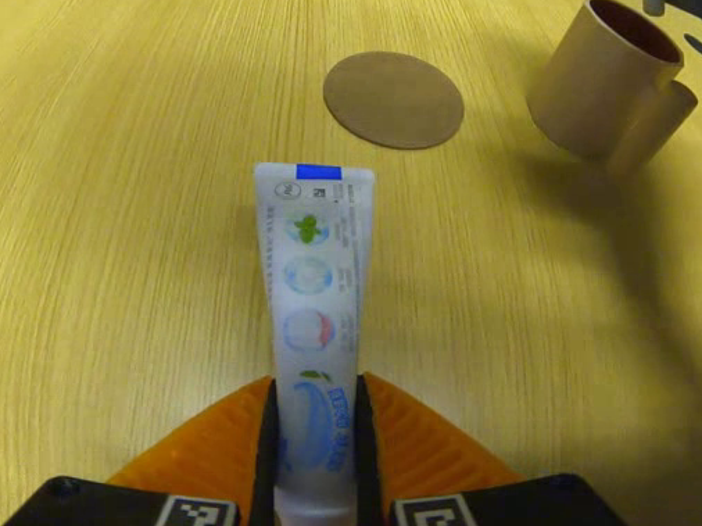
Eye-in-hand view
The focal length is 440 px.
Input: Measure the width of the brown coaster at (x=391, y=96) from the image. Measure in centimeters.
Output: Looks like 9.7cm.
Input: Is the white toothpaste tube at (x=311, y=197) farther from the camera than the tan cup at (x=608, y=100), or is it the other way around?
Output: The more distant is the tan cup.
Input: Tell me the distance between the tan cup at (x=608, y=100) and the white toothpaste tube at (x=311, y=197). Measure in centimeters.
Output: About 22.3cm.
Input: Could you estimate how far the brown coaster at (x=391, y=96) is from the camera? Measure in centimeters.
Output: The brown coaster at (x=391, y=96) sits about 28.6cm away.
